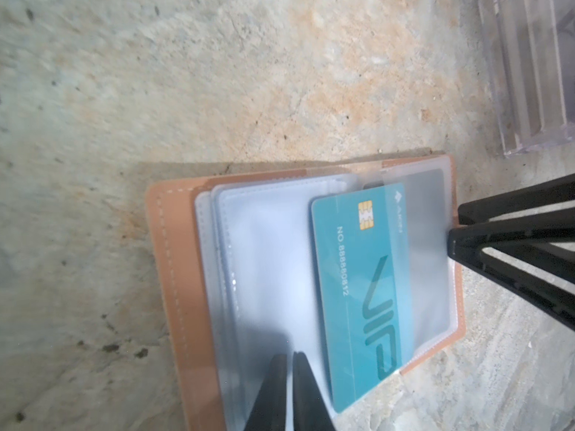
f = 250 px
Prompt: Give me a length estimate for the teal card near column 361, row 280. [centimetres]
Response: Best guess, 8 centimetres.

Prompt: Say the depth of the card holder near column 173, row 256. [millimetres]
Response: 78 millimetres or so.

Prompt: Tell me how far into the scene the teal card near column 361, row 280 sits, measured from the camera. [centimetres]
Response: Around 11 centimetres.

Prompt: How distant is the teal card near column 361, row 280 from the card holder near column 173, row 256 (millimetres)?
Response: Around 74 millimetres, point to point.

